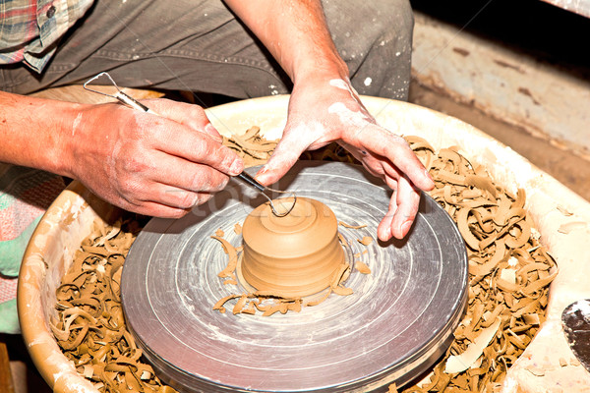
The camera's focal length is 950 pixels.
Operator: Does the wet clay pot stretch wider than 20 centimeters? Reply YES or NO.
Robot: NO
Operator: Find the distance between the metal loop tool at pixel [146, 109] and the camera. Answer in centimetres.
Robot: 72 centimeters
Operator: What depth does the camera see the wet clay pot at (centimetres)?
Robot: 74 centimeters
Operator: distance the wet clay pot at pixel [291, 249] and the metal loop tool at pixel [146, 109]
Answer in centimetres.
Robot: 15 centimeters
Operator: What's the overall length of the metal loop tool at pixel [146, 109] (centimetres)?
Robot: 18 centimeters
